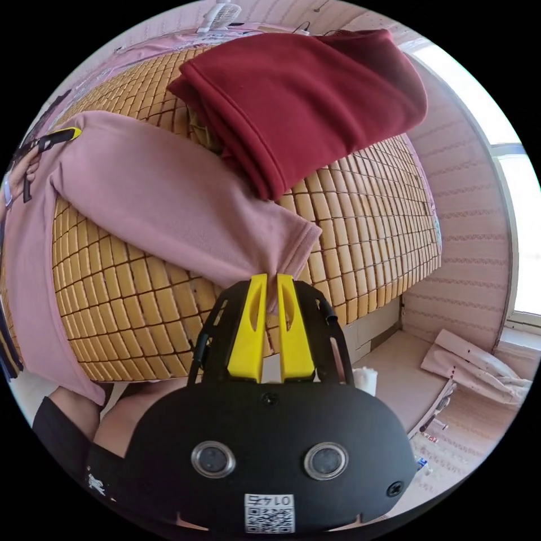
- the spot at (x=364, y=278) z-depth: 25.2 centimetres
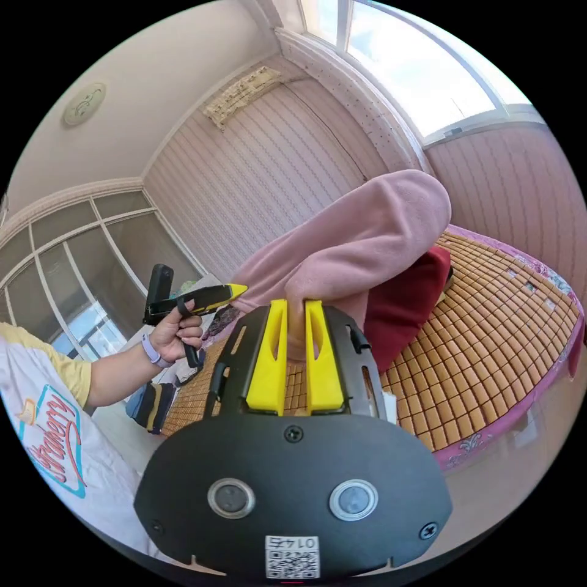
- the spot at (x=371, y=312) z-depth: 40.1 centimetres
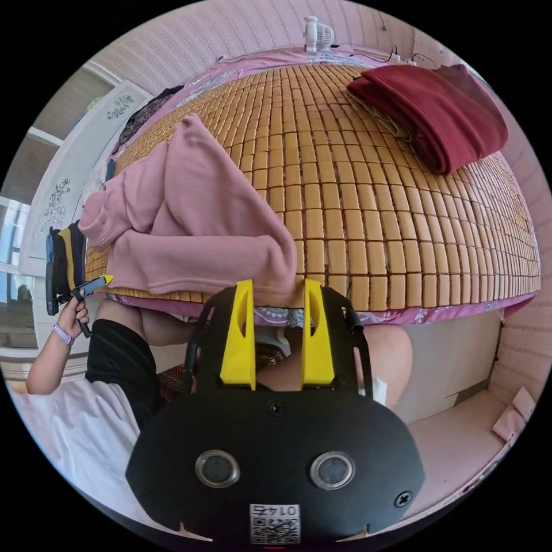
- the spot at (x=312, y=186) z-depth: 20.1 centimetres
